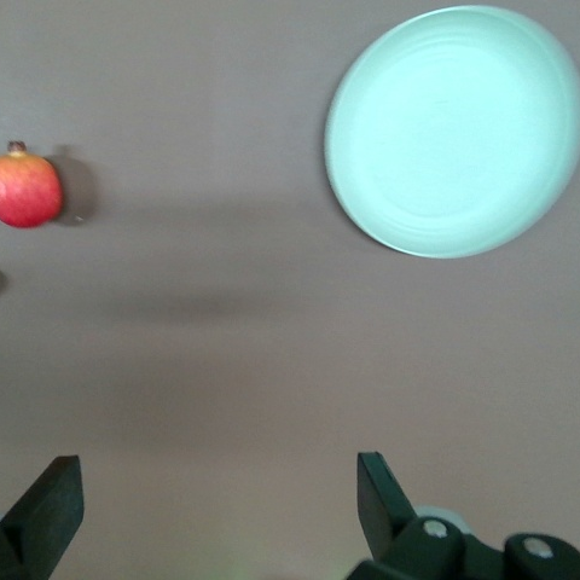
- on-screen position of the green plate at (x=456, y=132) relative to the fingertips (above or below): above
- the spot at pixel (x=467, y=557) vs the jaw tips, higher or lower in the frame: lower
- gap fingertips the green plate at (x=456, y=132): 41.6 centimetres
